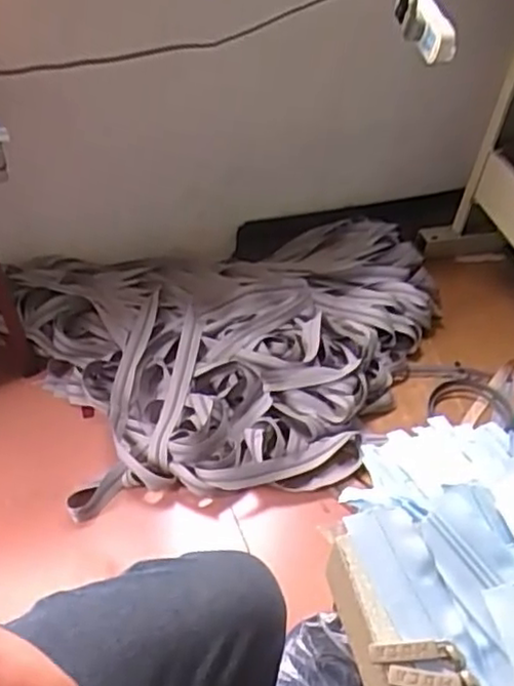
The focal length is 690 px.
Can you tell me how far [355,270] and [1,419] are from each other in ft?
2.722

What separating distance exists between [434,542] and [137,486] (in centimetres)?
93.0

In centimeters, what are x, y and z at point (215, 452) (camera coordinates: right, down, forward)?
(-7.9, 20.7, 123.4)

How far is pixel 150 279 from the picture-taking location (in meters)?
1.520

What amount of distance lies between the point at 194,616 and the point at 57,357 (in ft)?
3.174

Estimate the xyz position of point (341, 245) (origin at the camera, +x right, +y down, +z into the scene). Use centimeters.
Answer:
(18.2, -20.3, 167.4)

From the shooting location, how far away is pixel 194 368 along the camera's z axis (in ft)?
4.395

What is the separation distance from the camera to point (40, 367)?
1.370m

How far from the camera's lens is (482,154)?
1.648 m

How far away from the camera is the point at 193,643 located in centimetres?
47.7

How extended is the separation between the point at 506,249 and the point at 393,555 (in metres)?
1.546

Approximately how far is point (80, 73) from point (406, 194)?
31.92 inches

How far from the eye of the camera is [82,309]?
142.6 centimetres

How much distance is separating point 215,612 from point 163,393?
33.76 inches

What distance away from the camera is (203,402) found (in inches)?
50.01

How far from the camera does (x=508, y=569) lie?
31.7 centimetres

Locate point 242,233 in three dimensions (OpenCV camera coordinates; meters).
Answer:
(-0.043, -0.231, 1.647)

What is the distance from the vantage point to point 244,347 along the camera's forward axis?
135.5 centimetres
